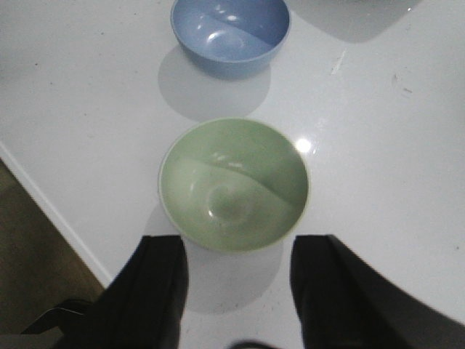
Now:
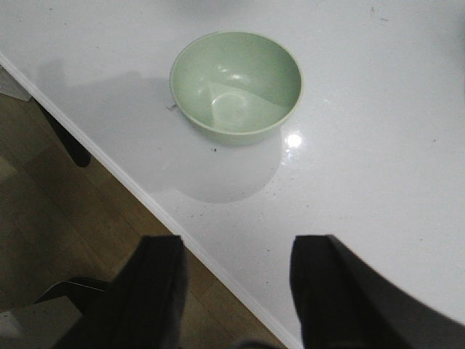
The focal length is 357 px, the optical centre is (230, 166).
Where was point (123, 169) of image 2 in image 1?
[100, 271]
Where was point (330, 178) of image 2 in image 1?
hidden
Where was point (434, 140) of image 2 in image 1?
[455, 249]
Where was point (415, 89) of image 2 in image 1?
[437, 180]
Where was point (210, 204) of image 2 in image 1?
[195, 322]
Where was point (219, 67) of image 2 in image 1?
[216, 151]
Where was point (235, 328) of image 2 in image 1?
out of view
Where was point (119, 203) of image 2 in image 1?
hidden
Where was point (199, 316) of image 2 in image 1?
out of view
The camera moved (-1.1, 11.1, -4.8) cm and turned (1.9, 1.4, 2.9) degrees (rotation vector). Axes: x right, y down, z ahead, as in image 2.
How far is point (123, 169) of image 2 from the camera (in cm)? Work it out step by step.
Match in image 1: (100, 271)
Lens distortion: small
Corrected for the turn = (100, 271) rotated by (-1.9, -1.4, -2.9) degrees = (94, 292)
Disparity in y = 292 − 169 = 123 px
Pixels from centre = 292 − 166 = 126 px
Depth = (focal length × move down − pixels from centre × move ahead) / disparity = (357 × 11.1 − 126 × (-4.8)) / 123 = (3962.7 − (-604.8)) / 123 = 4567.5 / 123 = 37.1 cm
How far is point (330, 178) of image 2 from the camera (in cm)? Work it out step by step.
Match in image 1: hidden, so can't triangulate
Depth ≈ 37.8 cm
